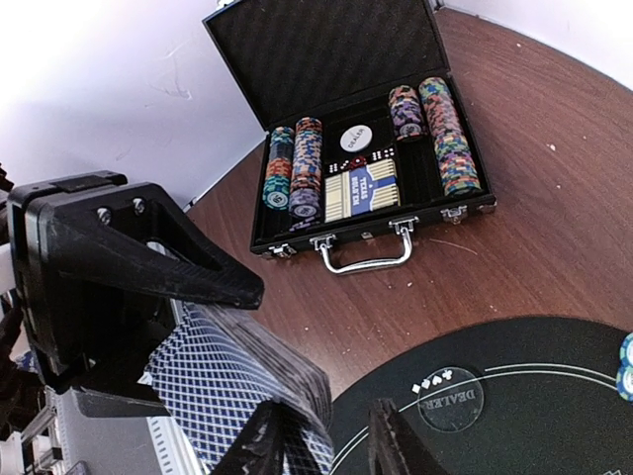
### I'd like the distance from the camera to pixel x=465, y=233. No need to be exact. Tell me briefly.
Close to 13 in.

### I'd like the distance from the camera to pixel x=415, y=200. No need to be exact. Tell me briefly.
Close to 14 in.

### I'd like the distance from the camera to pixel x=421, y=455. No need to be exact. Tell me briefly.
Close to 2 in.

